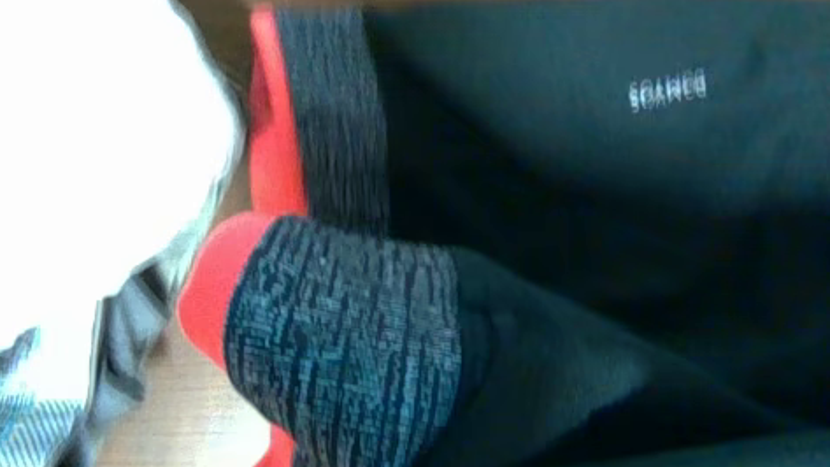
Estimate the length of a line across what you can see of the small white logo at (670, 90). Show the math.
Real span ≈ 3.3 cm
Edge pixels: (631, 98), (706, 83)
Span in the image = √((706 − 631)² + (98 − 83)²) = 76 px
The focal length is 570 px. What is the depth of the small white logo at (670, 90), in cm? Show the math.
Depth = focal length × real span ÷ span in the image = 570 × 3.3 ÷ 76 = 24.8 cm
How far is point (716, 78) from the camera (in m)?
0.248
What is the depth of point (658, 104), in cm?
25.1
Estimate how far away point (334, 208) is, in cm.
23.0
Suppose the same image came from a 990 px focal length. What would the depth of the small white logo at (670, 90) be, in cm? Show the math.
Depth = focal length × real span ÷ span in the image = 990 × 3.3 ÷ 76 = 43.0 cm
